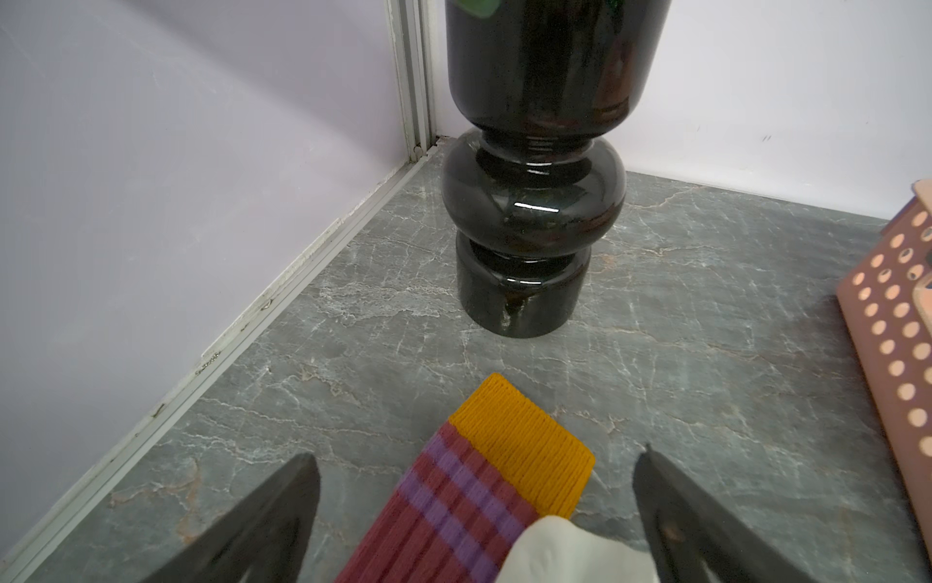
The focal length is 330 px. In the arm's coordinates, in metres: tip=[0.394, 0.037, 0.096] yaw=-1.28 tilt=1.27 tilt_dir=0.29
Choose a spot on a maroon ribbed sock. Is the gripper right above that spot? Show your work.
Maroon ribbed sock: at (454, 509)
Where the gripper would land: (468, 535)
Offset right in the image ≈ -0.006 m
Offset up in the image ≈ 0.010 m
Image right, in the arm's axes = (cos(yaw), sin(yaw)) = (cos(-1.28), sin(-1.28)) = (0.287, -0.958)
Image up, in the arm's axes = (-sin(yaw), cos(yaw)) = (0.958, 0.287)
Move = offset right × image right + offset up × image up = -0.006 × (0.287, -0.958) + 0.010 × (0.958, 0.287) = (0.008, 0.009) m
New position = tip + move = (0.394, 0.037) + (0.008, 0.009) = (0.402, 0.046) m
Distance to move = √(0.008² + 0.009²) = 0.012 m
Lined up (within 0.02 m)? 0.012 < 0.02, so yes
